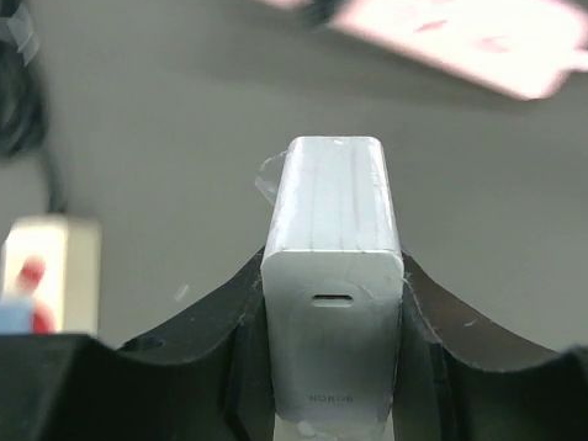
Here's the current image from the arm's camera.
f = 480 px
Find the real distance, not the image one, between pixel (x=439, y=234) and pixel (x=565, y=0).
roughly 14.1 cm
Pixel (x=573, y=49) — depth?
roughly 20.0 cm
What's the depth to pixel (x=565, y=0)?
roughly 23.6 cm
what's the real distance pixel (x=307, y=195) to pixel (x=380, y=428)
roughly 6.1 cm
